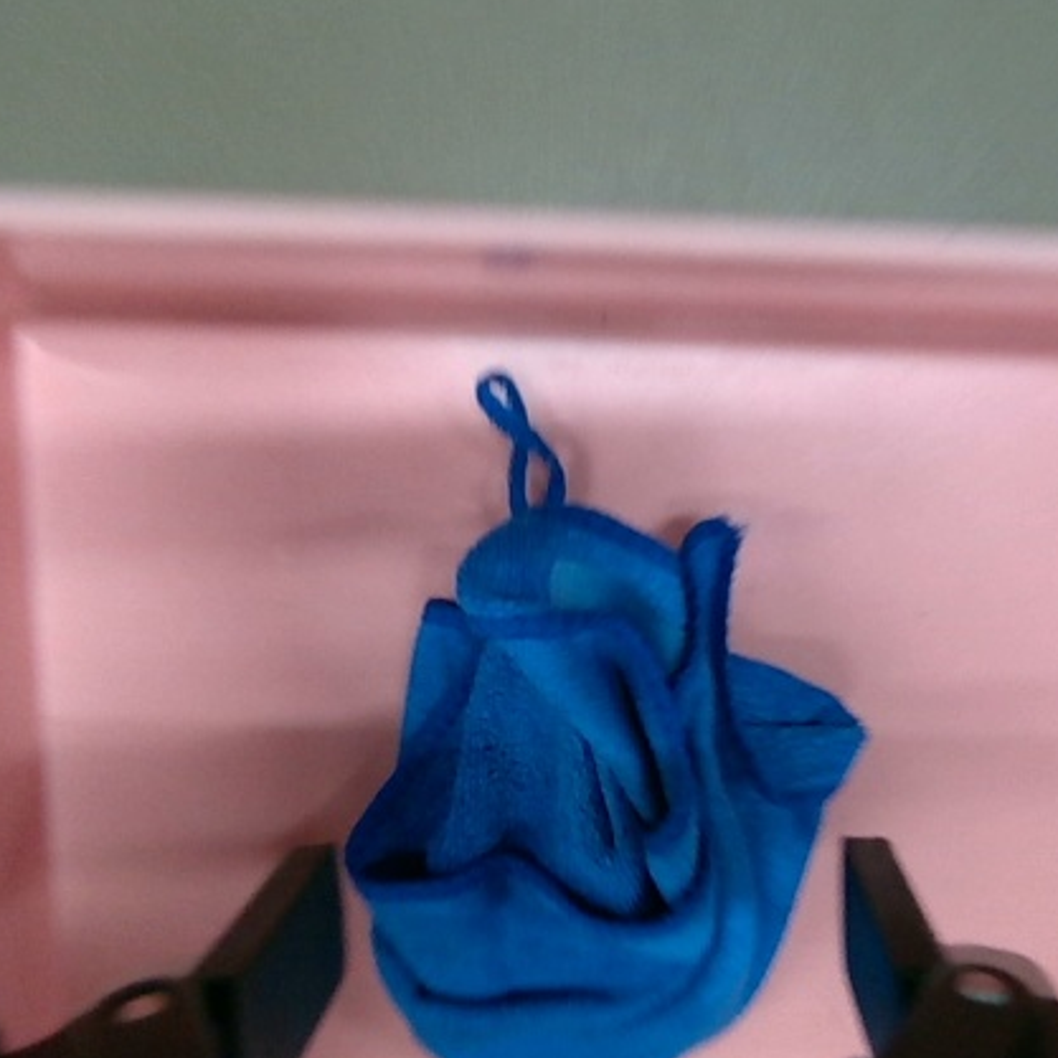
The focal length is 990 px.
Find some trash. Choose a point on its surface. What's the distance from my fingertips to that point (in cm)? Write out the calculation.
Where the fingertips would meet: at (590, 868), depth ≈ 16.4 cm
Trash: at (587, 841), depth ≈ 22.5 cm
Ahead = object depth − fingertip depth = 22.5 − 16.4 = 6.1 cm
Right of the fingertips ≈ -0.5 cm
Down from the fingertips ≈ 1.6 cm
Distance = √(ahead² + right² + down²) = √(6.1² + (-0.5)² + 1.6²) = 6.3 cm
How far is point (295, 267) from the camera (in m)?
0.21
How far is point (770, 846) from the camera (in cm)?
23.7
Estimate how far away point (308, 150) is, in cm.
22.6
